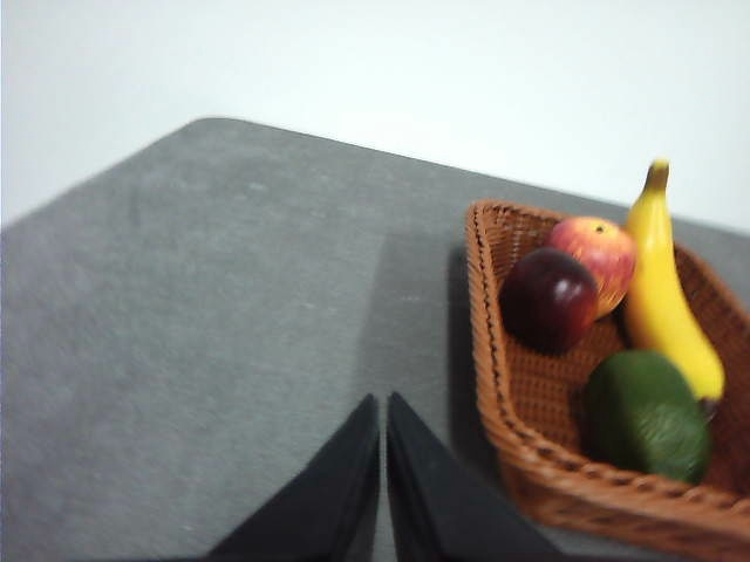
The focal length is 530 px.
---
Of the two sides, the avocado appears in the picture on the right.
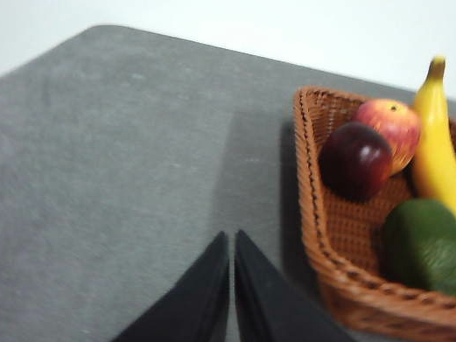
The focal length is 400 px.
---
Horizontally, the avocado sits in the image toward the right.
